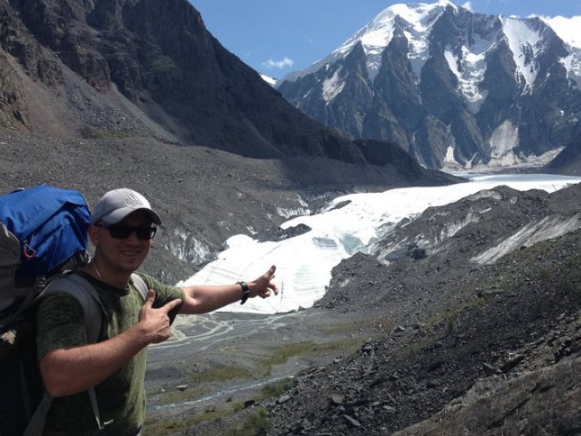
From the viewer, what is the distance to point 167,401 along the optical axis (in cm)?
3342

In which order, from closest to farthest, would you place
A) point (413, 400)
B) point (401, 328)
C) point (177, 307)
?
1. point (177, 307)
2. point (413, 400)
3. point (401, 328)

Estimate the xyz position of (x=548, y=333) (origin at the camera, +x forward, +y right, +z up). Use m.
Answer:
(15.25, 5.82, -2.61)

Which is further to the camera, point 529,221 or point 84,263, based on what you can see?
point 529,221

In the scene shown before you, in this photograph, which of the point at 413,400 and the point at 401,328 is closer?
the point at 413,400

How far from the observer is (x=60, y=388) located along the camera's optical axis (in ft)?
10.8

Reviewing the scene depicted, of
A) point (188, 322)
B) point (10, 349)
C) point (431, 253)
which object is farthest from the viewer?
point (431, 253)

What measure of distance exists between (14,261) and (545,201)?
80017mm

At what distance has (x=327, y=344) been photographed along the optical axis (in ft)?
151

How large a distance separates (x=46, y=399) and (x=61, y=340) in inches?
15.2

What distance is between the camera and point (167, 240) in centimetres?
8004

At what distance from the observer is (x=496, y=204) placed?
7810cm

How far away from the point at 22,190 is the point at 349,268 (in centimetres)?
7186

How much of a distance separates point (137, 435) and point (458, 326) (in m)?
18.9

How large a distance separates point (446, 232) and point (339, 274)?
1284cm

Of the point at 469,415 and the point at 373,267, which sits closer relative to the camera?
the point at 469,415

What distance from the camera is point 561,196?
247 feet

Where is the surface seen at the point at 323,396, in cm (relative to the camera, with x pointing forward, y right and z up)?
(2049, 100, -537)

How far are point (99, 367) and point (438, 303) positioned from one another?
3732 cm

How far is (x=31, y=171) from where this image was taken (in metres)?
80.5

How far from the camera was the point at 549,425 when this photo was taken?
4694mm

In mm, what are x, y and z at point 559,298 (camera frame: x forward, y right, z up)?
(18709, 7460, -2234)

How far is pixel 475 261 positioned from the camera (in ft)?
192
